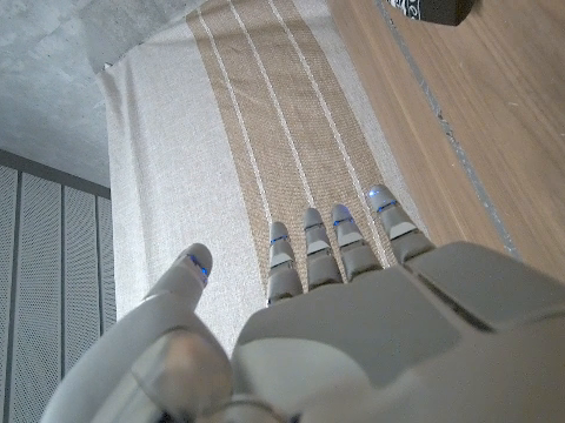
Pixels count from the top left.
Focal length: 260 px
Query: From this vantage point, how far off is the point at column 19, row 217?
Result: Roughly 118cm.
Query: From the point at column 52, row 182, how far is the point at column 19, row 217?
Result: Roughly 26cm.
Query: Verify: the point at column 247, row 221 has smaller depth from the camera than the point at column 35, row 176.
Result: Yes.
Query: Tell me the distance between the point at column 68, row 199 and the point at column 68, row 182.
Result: Roughly 10cm.
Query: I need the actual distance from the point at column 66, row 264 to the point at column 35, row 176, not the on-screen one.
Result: Roughly 46cm.
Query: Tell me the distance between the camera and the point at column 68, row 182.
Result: Roughly 146cm.
